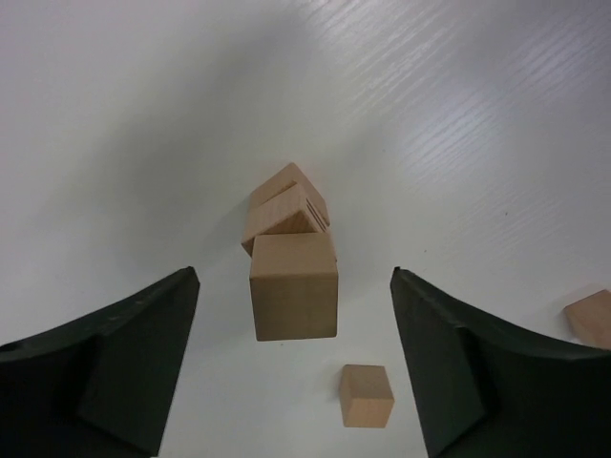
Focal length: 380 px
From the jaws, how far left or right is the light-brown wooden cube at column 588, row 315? Right 19.0 cm.
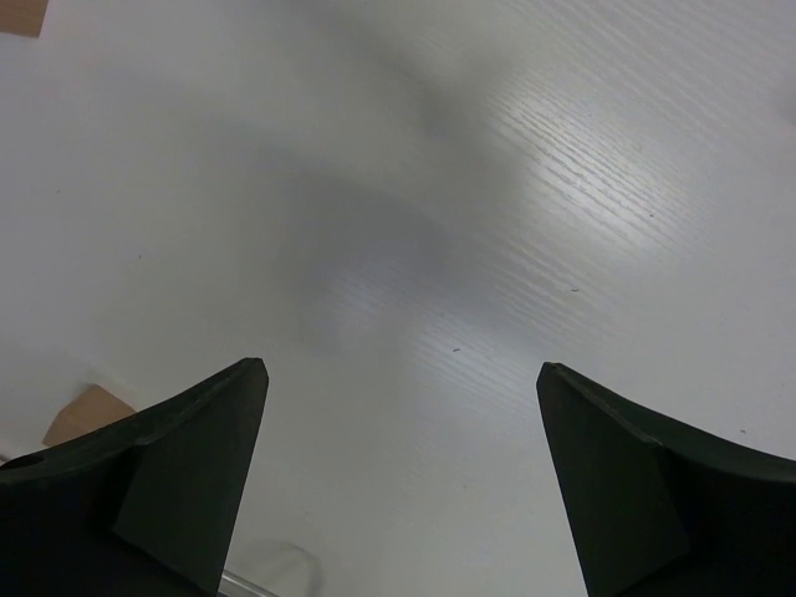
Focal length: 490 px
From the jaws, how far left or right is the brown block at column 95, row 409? Left 17.9 cm.
